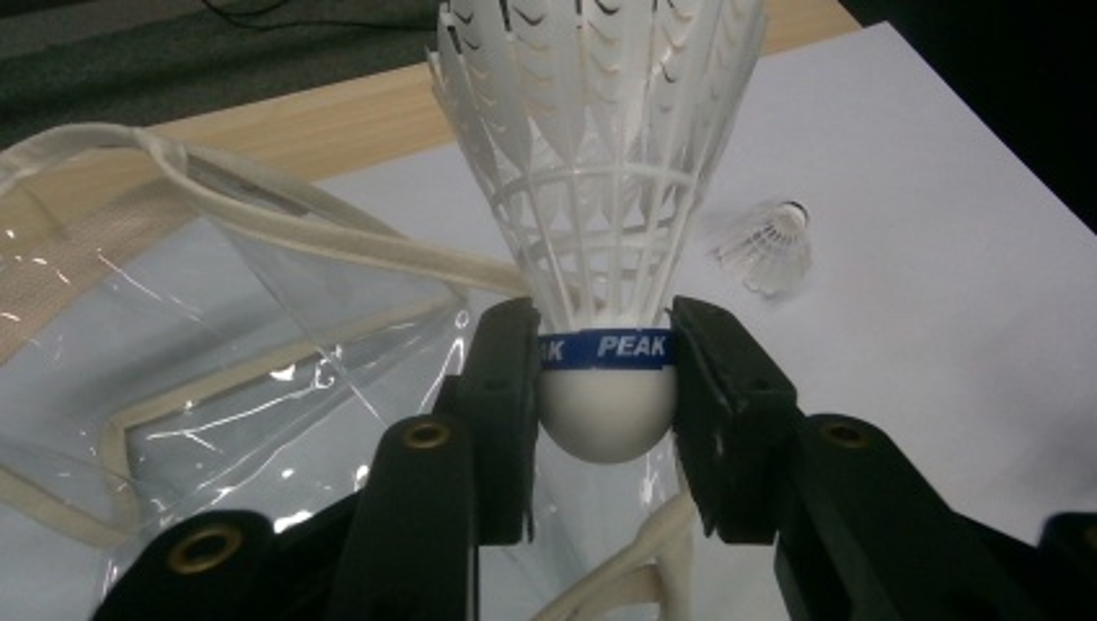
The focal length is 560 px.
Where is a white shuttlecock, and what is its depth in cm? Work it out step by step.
Pixel: (764, 252)
Endpoints: (715, 248), (808, 248)
Apparent span = 808 - 715 = 93 px
Physical span: about 7.1 cm
Depth = focal length * physical span / apparent span = 560 * 7.1 / 93 = 42.8 cm
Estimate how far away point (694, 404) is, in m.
0.087
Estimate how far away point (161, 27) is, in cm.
126.0
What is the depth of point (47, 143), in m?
0.206
